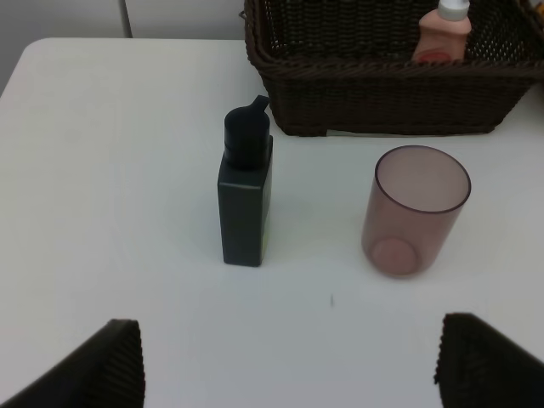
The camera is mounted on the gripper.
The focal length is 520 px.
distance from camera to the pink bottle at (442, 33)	0.505 m
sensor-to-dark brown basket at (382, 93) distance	0.493 m
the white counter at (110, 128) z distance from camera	0.553 m
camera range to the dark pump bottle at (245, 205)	0.377 m
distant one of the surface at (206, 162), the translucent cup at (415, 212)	the surface at (206, 162)
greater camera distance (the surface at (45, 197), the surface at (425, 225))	the surface at (45, 197)
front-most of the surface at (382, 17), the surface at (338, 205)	the surface at (338, 205)
